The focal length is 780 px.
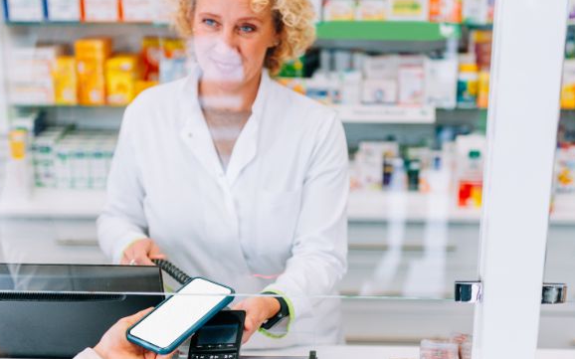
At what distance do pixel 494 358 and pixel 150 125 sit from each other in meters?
1.11

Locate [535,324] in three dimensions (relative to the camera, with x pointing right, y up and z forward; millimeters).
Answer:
(436, -256, 1378)

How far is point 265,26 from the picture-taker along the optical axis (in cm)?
196

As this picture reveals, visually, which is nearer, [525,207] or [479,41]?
[525,207]

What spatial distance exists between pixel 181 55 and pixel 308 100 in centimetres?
117

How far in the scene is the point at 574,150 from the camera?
350 centimetres

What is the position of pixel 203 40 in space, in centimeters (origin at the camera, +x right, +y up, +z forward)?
(-22, 36, 205)

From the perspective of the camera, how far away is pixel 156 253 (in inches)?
72.4

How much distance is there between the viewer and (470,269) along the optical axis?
59.6 inches

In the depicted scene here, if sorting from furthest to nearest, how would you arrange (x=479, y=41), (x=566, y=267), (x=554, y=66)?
(x=479, y=41)
(x=566, y=267)
(x=554, y=66)

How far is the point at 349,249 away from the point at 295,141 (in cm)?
85

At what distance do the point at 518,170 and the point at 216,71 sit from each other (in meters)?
1.01

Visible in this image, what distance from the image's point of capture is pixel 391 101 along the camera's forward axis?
3447 mm

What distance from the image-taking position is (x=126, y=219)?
2.09m

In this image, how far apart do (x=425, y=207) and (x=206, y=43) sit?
1643 millimetres

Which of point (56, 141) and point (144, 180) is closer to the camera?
point (144, 180)

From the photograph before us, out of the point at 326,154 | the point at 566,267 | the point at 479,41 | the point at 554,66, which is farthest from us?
the point at 479,41

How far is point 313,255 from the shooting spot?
1.93m

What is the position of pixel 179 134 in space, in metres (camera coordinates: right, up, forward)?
(-0.29, 0.12, 2.08)

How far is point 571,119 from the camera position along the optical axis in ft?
11.6

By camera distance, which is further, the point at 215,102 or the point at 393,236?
the point at 393,236

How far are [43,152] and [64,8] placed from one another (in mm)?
634

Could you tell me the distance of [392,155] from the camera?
11.4 feet
